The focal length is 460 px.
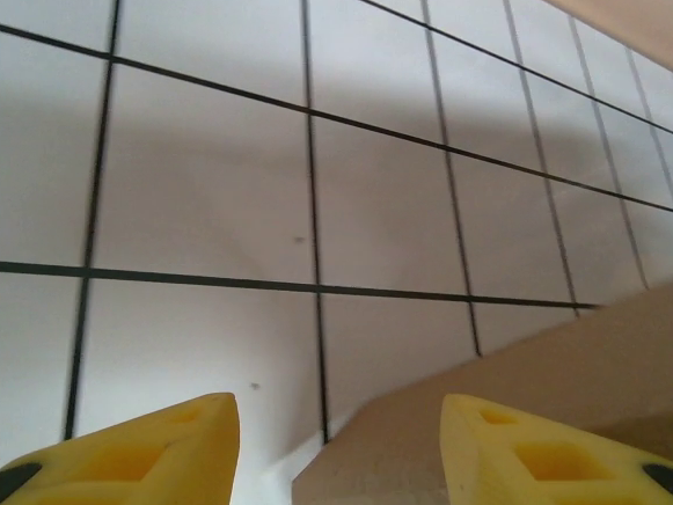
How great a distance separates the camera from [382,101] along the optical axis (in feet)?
0.93

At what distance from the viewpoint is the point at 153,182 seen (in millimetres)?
196

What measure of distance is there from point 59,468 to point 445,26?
1.190ft

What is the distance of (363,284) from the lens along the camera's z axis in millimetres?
235

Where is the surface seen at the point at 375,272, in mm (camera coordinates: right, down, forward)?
(21, 11, 241)

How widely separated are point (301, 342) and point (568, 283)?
21.2 centimetres

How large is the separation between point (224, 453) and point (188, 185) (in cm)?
14.5

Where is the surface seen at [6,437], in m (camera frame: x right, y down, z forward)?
(-0.107, 0.060, 0.147)

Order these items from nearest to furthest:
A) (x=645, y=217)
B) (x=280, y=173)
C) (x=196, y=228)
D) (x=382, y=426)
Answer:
(x=382, y=426)
(x=196, y=228)
(x=280, y=173)
(x=645, y=217)

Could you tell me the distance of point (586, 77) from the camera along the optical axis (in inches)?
16.99

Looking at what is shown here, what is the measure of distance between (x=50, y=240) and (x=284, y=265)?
0.10m

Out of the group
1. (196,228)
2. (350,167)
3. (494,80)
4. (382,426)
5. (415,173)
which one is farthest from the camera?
(494,80)

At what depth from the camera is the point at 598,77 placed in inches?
17.49

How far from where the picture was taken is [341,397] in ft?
0.69

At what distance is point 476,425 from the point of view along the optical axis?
7.6 centimetres

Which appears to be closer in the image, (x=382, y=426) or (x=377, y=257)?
(x=382, y=426)

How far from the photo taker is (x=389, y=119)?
28.1cm

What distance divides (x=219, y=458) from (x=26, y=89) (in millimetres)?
178

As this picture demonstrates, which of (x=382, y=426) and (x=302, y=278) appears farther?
(x=302, y=278)

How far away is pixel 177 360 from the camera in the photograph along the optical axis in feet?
0.59

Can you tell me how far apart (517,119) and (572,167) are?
65 millimetres

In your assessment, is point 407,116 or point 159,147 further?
point 407,116

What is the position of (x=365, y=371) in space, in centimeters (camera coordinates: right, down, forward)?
(1.4, 5.7, 22.0)
